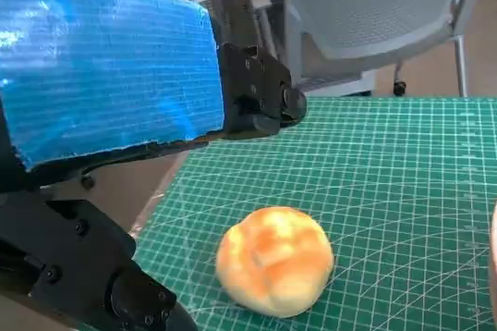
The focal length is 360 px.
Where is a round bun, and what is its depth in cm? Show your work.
Pixel: (274, 262)
Edges: (222, 236), (326, 283)
Apparent size = sqrt((326 - 222)**2 + (283 - 236)**2) = 114 px
Actual size ~ 7.4 cm
Depth = focal length * actual size / apparent size = 360 * 7.4 / 114 = 23.4 cm
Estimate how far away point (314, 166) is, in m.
0.334
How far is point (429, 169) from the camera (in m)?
0.299
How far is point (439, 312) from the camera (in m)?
0.223
